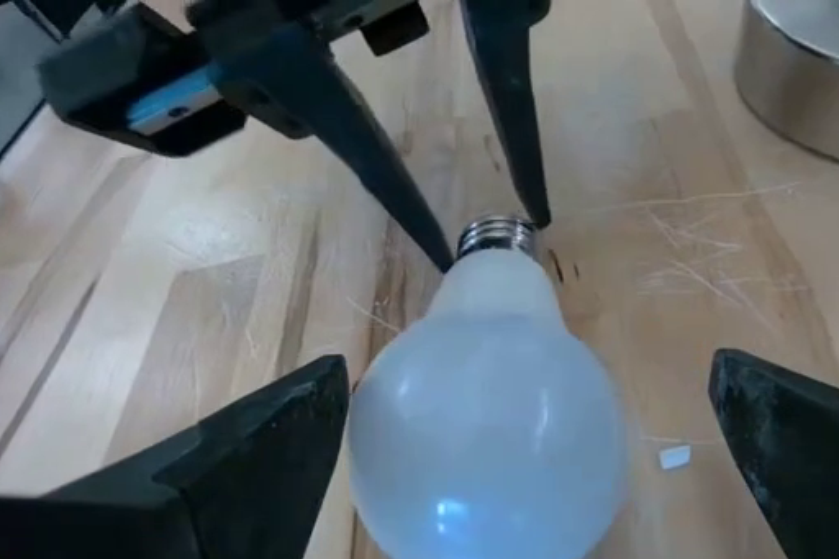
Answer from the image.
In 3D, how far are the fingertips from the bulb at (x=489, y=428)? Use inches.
0.7 in
